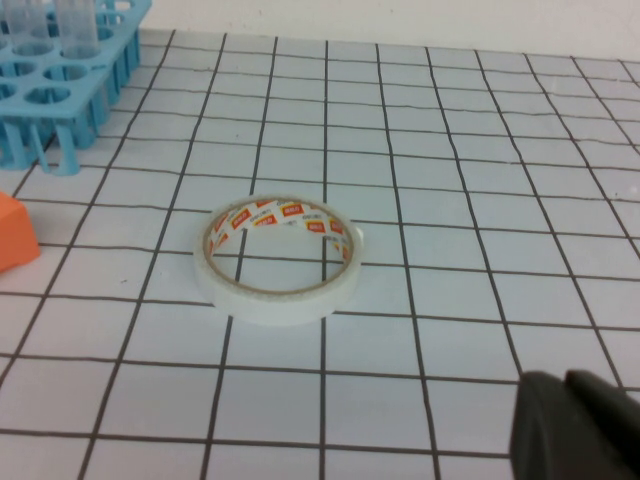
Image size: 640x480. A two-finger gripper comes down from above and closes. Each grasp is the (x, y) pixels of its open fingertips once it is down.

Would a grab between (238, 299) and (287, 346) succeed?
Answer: No

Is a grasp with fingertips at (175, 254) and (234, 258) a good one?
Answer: Yes

